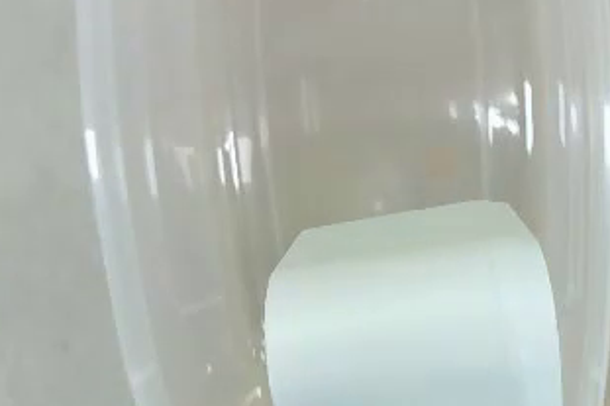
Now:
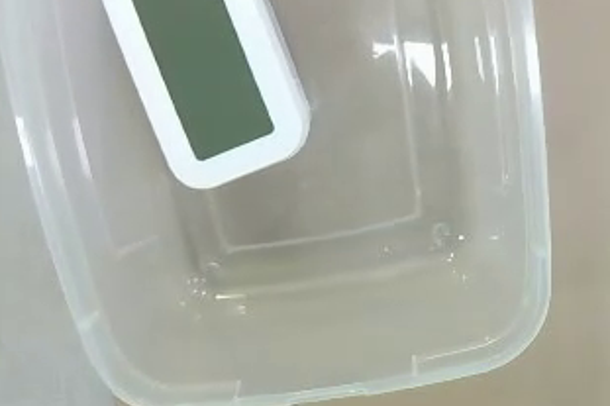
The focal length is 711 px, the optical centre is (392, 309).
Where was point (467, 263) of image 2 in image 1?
hidden
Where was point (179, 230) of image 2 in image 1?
[244, 289]
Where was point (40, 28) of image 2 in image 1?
[123, 77]
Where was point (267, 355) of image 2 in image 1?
out of view
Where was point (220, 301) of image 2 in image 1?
hidden
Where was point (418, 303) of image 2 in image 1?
hidden
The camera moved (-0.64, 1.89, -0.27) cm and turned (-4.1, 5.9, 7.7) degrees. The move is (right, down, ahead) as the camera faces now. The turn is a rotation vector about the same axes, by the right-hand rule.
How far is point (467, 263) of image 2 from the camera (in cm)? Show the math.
Match in image 1: hidden, so can't triangulate
Depth by eye ≈ 39.0 cm
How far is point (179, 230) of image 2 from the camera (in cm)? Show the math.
Match in image 1: (244, 289)
Lens distortion: too large to triangulate
Depth by eye ≈ 38.0 cm
